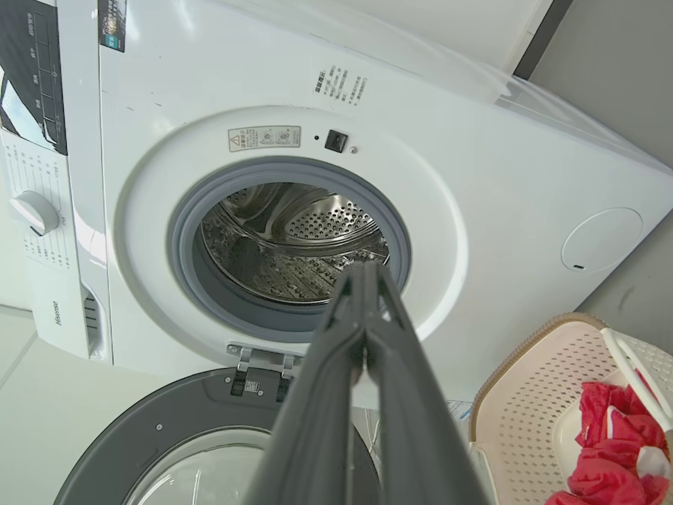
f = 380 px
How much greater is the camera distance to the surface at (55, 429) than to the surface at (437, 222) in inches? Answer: roughly 25.1 in
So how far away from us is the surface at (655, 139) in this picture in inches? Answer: roughly 21.5 in
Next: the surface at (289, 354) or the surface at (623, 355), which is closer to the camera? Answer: the surface at (623, 355)
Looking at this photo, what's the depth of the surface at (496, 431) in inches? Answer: roughly 23.0 in
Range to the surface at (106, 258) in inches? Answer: roughly 20.5 in
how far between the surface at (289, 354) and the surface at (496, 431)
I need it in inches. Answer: roughly 14.4 in
